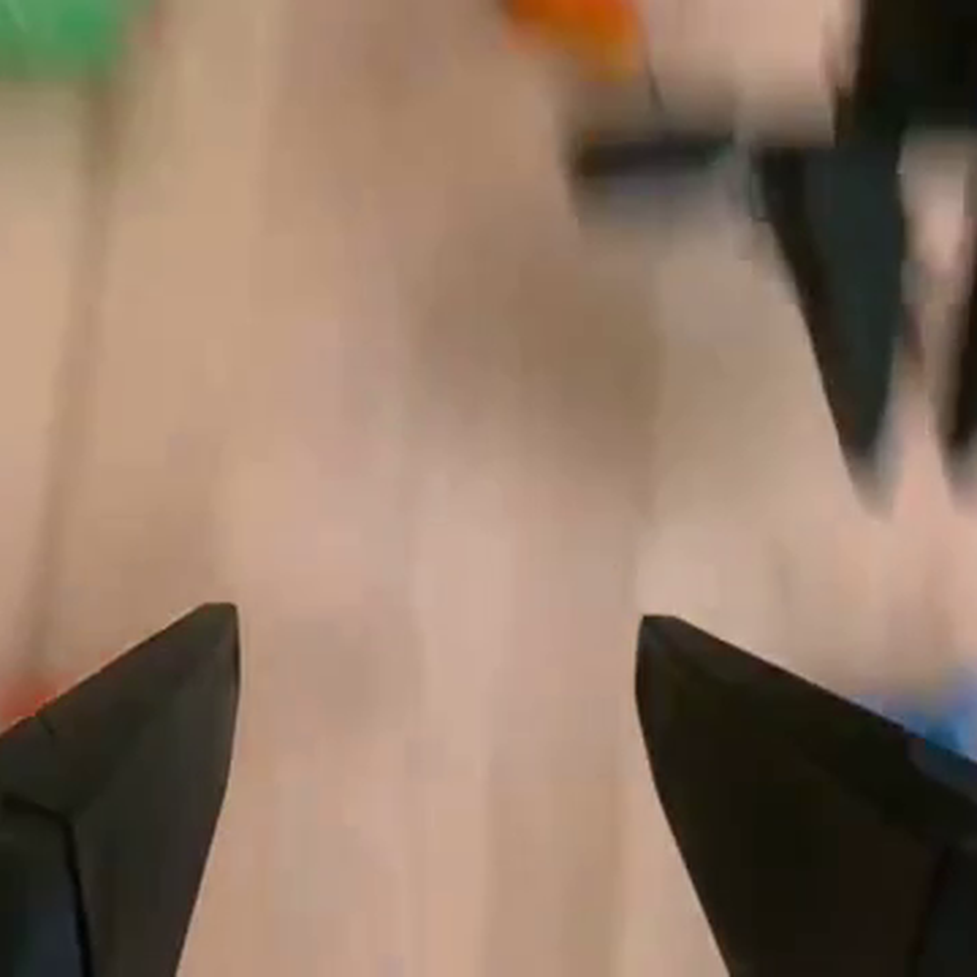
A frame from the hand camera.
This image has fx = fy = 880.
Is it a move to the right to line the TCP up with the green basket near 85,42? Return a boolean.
False
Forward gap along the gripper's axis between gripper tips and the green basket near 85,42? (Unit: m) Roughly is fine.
0.20 m.
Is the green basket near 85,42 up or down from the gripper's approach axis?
Up.
